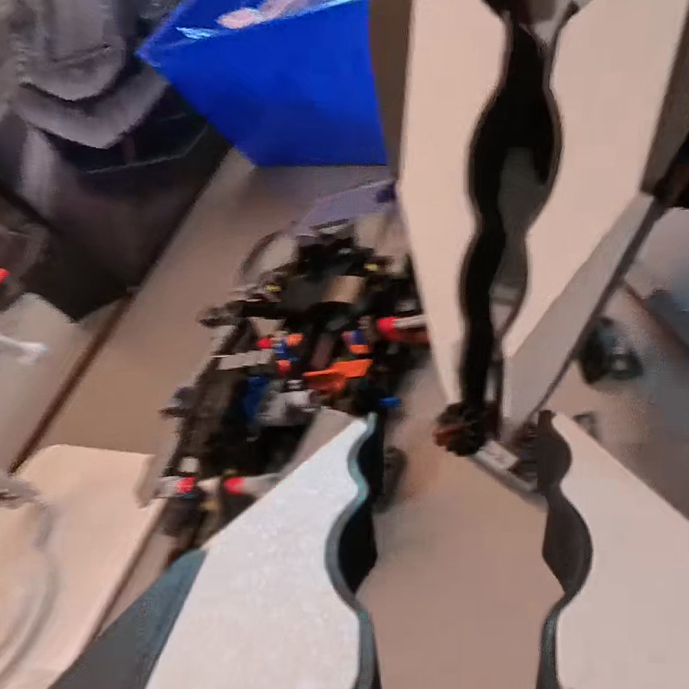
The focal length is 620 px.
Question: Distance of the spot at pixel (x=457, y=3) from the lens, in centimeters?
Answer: 15.8 cm.

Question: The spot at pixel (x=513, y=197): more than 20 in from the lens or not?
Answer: No.

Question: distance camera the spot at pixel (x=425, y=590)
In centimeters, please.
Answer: 22.2 cm.

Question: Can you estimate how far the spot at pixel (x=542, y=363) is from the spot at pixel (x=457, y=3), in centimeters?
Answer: 8.2 cm.

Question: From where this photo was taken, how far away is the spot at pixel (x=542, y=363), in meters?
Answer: 0.143 m.

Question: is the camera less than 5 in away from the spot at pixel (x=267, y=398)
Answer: No.

